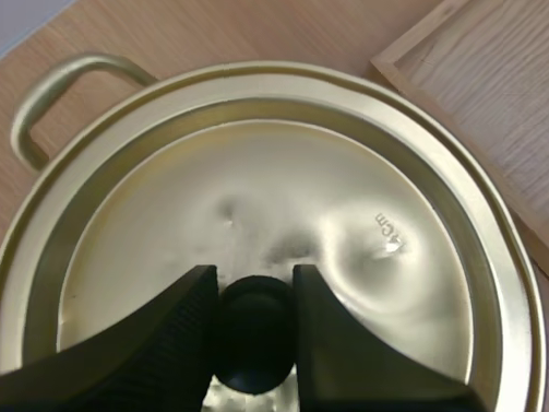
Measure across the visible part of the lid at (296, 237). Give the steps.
Actual size ~ 16.5 cm
Edges: (22, 206), (529, 265)
Apparent size = sqrt((529 - 22)**2 + (265 - 206)**2) = 510 px
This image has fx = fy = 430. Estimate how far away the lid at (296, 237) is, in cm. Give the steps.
Depth = focal length * actual size / apparent size = 430 * 16.5 / 510 = 13.9 cm
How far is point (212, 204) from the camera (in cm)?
14.6
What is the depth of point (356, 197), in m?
0.14
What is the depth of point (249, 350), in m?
0.11
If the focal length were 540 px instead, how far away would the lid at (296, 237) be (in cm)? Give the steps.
Depth = focal length * actual size / apparent size = 540 * 16.5 / 510 = 17.5 cm
